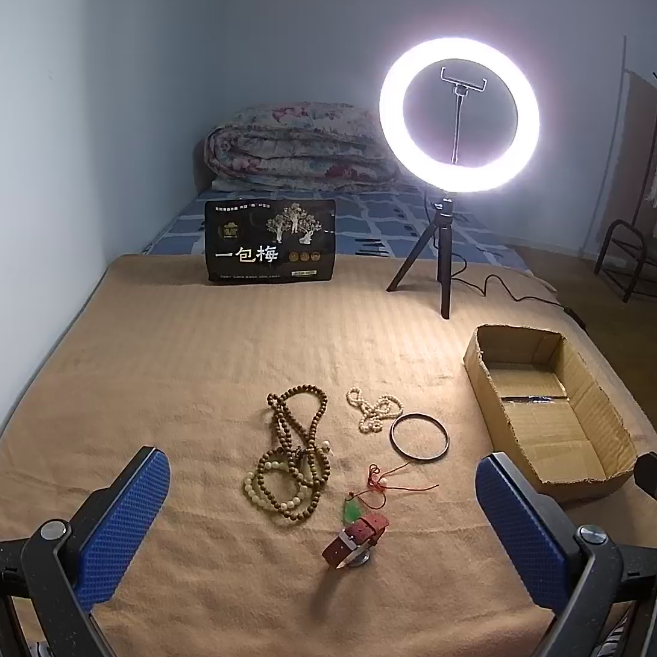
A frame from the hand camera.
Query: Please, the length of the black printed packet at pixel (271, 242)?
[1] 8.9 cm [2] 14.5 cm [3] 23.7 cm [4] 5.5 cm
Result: [3]
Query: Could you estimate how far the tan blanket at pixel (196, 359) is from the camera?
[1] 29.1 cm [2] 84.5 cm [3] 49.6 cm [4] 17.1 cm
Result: [3]
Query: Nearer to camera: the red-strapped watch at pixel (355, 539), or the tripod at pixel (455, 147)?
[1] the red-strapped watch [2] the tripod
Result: [1]
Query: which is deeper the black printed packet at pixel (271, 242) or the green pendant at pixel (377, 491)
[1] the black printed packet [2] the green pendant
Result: [1]
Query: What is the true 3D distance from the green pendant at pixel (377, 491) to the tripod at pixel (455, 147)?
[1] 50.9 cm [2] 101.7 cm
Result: [1]
